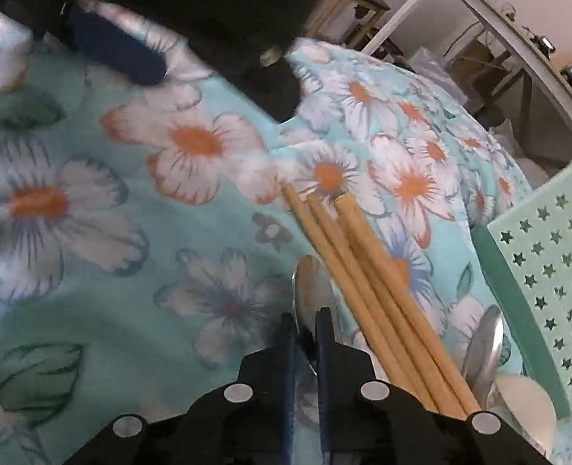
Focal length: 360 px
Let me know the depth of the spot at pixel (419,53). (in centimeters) 124.1
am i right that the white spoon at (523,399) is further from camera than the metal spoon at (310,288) yep
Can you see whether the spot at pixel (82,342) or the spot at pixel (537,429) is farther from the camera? spot at pixel (537,429)
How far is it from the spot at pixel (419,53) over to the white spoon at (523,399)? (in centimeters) 141.1
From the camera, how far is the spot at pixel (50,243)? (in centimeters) 9.4
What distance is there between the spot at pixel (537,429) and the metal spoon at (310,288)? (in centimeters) 16.6
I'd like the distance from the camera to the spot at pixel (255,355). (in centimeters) 9.5
